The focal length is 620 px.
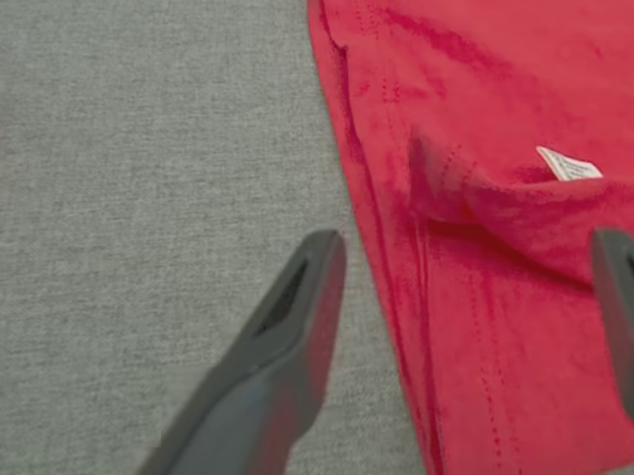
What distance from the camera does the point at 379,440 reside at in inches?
5.72

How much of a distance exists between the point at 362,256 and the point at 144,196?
0.209 feet

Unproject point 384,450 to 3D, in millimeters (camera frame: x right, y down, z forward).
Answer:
(15, 49, 144)

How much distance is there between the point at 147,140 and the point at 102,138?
1.3 cm

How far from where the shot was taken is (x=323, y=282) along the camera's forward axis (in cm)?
10.0

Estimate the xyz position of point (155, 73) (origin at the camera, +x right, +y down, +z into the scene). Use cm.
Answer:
(-5.2, -5.4, 21.7)

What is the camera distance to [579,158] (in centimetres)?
18.1

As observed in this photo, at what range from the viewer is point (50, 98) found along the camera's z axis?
21.2 centimetres

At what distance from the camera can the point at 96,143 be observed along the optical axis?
0.656 ft

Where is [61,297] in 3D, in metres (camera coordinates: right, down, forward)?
(-0.061, 0.014, 0.172)

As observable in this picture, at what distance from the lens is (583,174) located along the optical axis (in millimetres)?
172

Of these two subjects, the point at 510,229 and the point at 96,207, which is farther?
the point at 96,207

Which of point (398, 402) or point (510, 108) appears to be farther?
point (510, 108)

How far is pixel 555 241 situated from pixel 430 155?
0.039 metres

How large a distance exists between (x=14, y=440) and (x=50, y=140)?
0.088m

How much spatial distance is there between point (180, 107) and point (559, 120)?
0.121 meters

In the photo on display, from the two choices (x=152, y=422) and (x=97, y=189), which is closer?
(x=152, y=422)

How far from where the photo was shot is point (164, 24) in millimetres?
233

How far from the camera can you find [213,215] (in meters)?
0.183

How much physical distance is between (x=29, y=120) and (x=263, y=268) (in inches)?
3.52

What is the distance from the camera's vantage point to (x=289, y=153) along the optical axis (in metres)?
0.194
